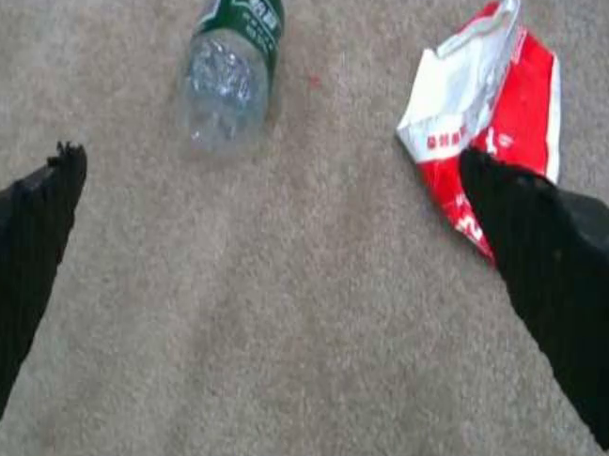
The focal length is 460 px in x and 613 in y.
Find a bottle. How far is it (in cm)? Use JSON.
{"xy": [227, 68], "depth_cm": 26.6}
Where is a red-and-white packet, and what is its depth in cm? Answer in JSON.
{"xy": [485, 92], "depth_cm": 28.0}
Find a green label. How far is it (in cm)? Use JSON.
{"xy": [243, 6], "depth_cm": 28.6}
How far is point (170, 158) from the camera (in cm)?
31.3
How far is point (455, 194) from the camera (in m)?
0.277
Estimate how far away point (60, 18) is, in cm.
36.7
